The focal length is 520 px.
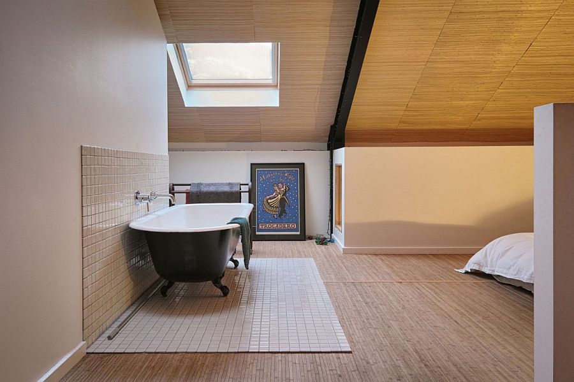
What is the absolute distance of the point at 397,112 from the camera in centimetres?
616

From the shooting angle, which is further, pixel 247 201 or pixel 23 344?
pixel 247 201

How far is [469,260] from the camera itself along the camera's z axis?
17.4 ft

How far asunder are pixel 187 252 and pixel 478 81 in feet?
12.3

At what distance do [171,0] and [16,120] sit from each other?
280 cm

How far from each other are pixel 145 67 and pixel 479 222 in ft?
13.3

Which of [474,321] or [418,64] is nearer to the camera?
[474,321]

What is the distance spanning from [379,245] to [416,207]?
0.62 metres

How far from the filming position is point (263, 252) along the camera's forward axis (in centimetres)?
601

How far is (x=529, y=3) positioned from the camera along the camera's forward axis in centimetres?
449

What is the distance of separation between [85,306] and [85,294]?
0.23 feet

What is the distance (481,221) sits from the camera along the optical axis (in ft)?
19.7

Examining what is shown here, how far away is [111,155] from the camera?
131 inches

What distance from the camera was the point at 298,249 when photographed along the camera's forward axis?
6.29 m

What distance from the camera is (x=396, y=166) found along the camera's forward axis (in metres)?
6.00

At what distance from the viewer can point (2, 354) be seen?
201cm

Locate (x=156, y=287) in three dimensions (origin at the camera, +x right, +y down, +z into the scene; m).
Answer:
(-1.07, 0.80, 4.26)

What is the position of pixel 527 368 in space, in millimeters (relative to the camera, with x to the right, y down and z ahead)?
(1233, 911, 2648)

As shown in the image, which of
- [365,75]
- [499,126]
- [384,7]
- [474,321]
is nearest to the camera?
[474,321]

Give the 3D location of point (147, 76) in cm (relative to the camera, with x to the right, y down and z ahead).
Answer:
(-116, -95, 429)

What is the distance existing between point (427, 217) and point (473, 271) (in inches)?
47.0

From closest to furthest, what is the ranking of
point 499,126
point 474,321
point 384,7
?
1. point 474,321
2. point 384,7
3. point 499,126

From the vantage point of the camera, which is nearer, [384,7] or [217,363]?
[217,363]
